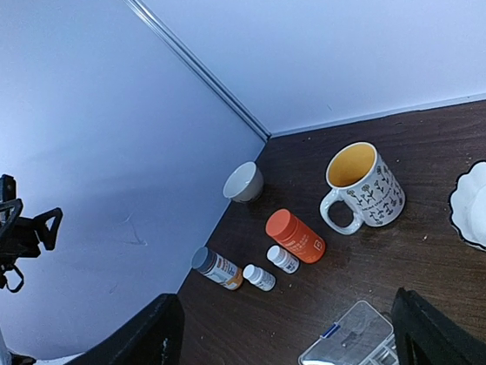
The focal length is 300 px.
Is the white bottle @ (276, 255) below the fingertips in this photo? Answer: no
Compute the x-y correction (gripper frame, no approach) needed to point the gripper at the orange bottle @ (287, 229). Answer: 0.2 inches to the right, then 8.0 inches down
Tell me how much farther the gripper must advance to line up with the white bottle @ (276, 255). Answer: 12.6 inches
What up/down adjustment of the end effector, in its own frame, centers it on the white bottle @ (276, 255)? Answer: 10.7 inches down
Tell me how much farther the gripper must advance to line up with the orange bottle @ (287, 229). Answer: 12.0 inches
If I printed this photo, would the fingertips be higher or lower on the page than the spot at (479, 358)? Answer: higher
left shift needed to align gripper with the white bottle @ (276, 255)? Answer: yes
